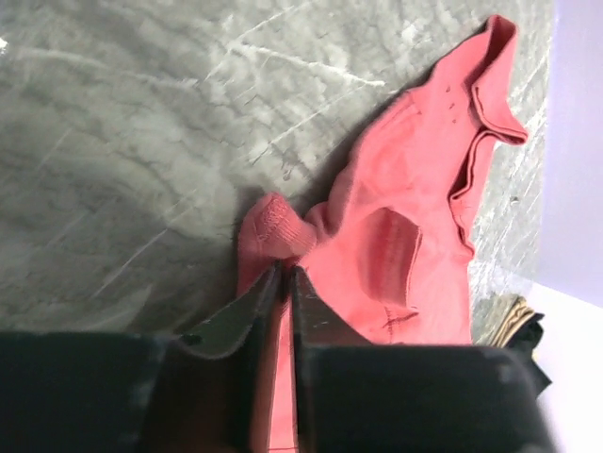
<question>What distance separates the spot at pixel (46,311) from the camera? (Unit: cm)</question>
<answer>10.9 cm</answer>
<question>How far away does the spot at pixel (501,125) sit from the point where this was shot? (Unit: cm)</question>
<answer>27.8 cm</answer>
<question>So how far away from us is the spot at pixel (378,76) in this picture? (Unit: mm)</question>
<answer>181 mm</answer>
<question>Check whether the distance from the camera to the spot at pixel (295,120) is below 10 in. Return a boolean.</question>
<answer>true</answer>
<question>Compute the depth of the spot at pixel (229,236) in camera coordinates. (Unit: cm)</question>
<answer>15.0 cm</answer>
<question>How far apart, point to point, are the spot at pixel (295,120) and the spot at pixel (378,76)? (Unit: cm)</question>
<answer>5.8 cm</answer>
